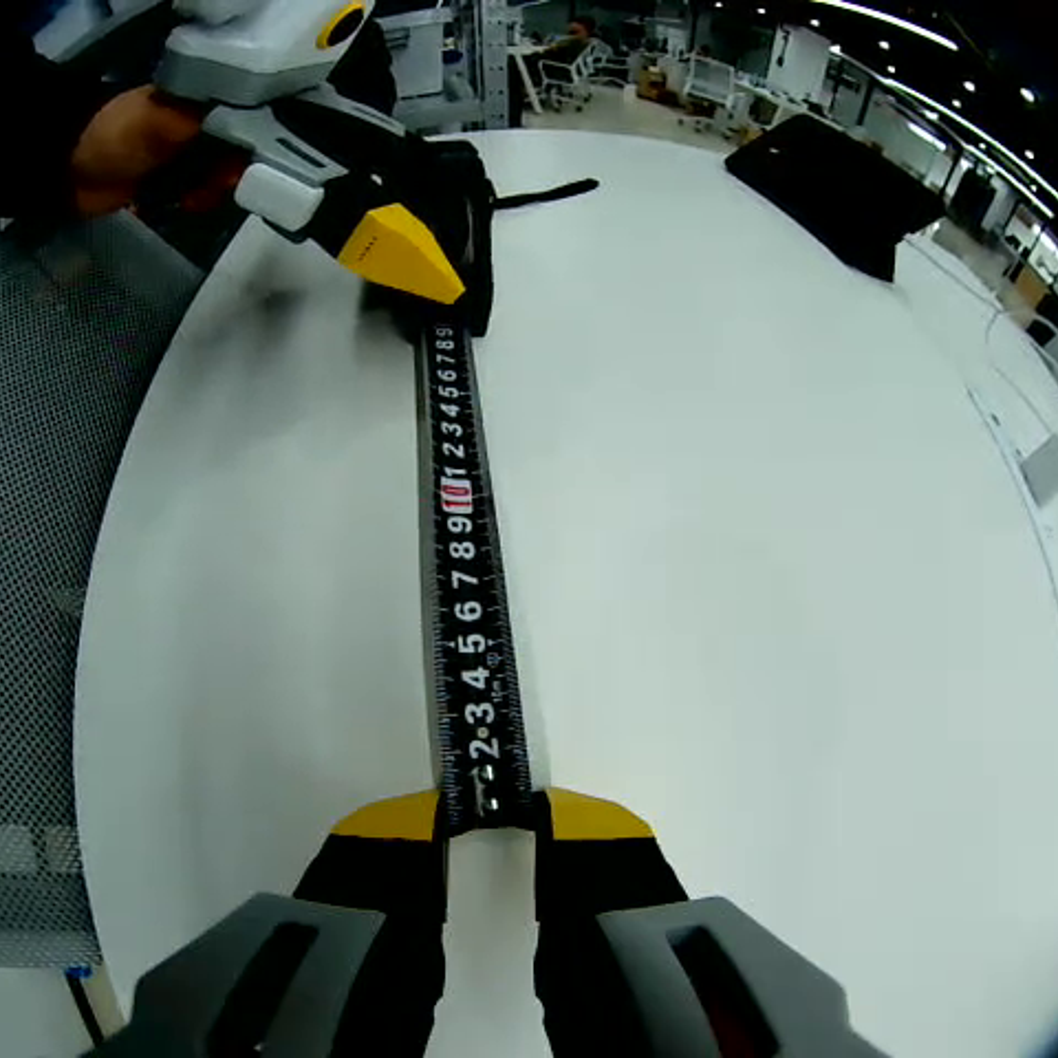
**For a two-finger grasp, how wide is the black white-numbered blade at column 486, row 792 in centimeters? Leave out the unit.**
2.2

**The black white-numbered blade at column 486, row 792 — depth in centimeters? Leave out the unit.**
10.5

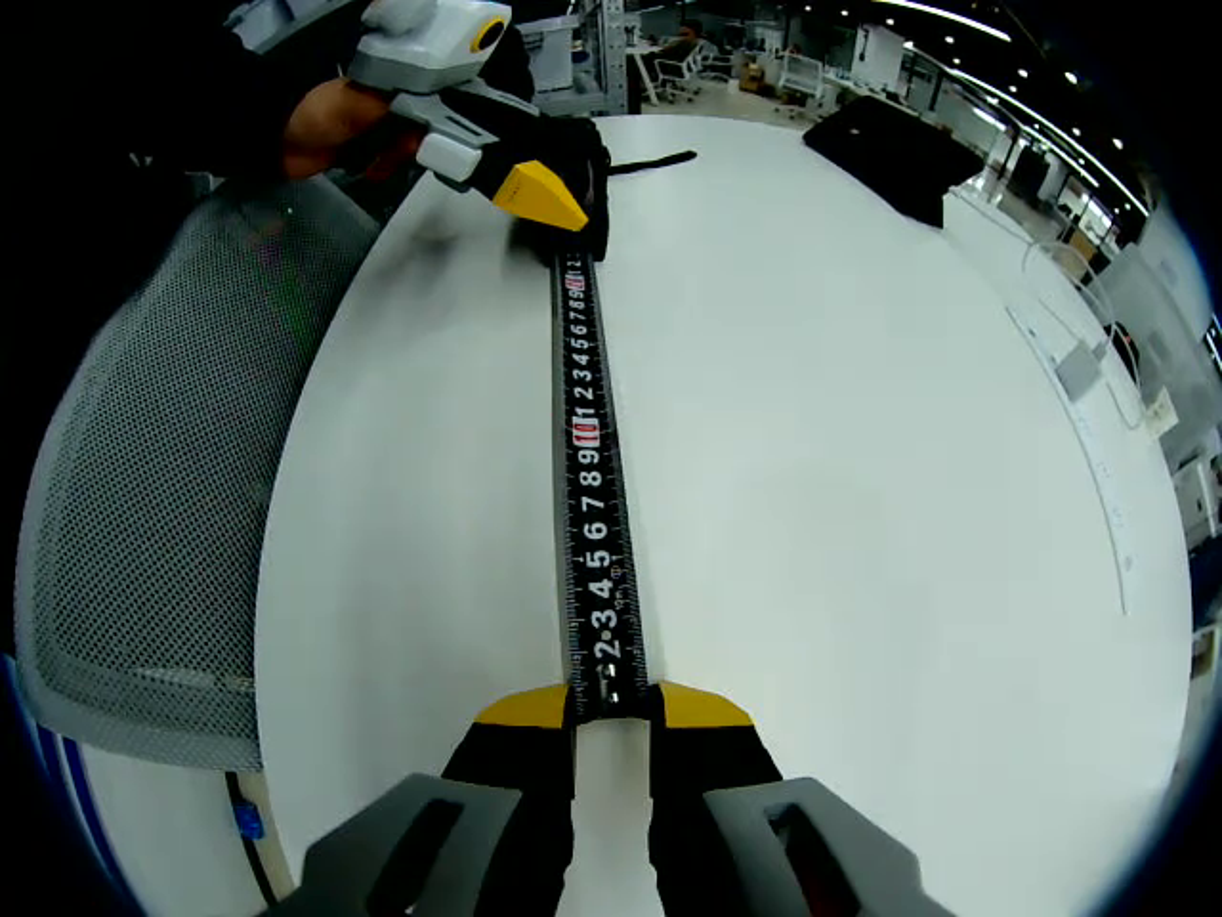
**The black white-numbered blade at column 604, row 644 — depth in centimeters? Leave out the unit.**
11.1

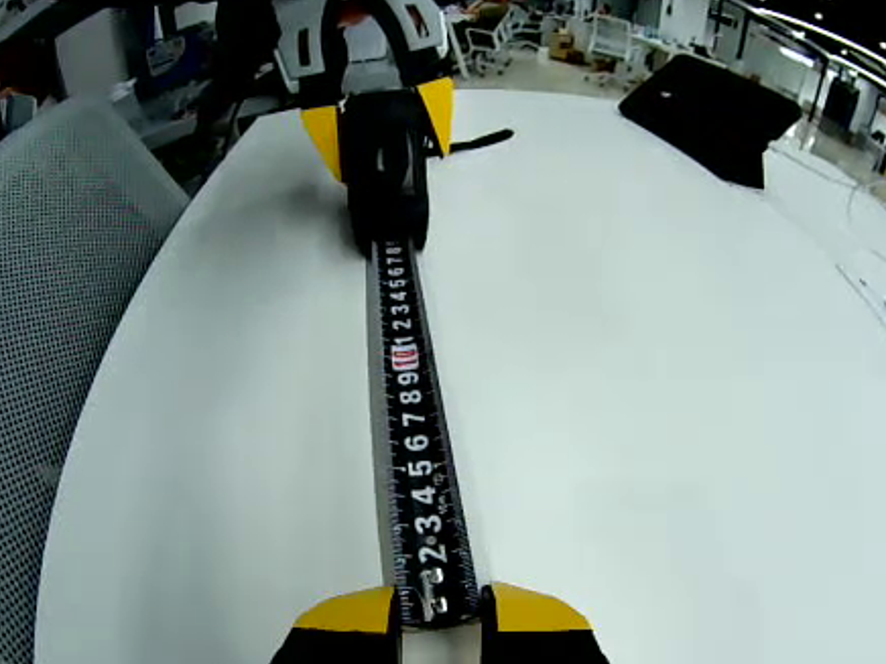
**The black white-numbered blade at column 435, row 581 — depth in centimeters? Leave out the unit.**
11.5

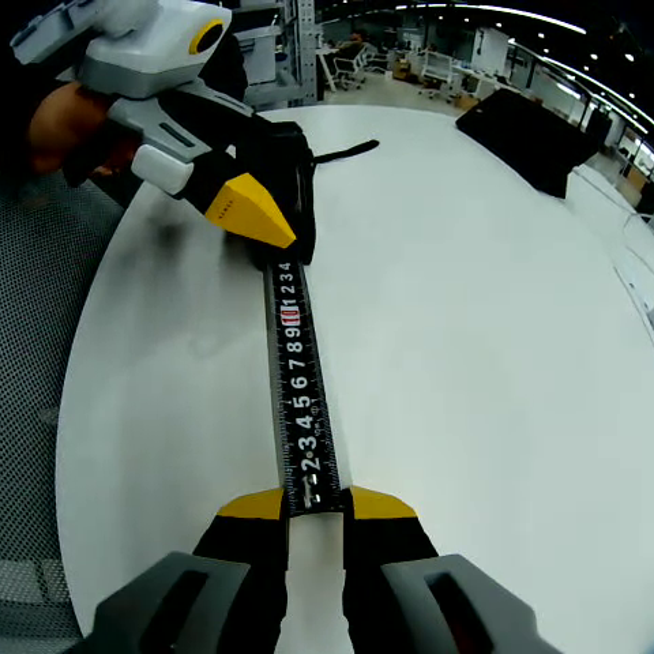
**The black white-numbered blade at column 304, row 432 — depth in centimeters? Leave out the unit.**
11.8

